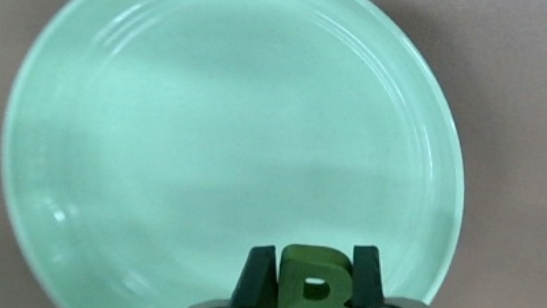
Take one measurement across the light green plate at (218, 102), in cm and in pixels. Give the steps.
True size ≈ 19.2 cm
Opposite edges: (2, 166), (446, 106)
Apparent size = √((446 − 2)² + (166 − 106)²) = 448 px
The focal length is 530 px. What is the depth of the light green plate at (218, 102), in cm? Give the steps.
Depth = focal length × true size ÷ apparent size = 530 × 19.2 ÷ 448 = 22.7 cm
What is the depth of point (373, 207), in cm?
24.1
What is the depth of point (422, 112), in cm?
22.2
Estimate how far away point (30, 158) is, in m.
0.233
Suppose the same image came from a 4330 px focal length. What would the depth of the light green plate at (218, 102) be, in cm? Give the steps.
Depth = focal length × true size ÷ apparent size = 4330 × 19.2 ÷ 448 = 185.6 cm
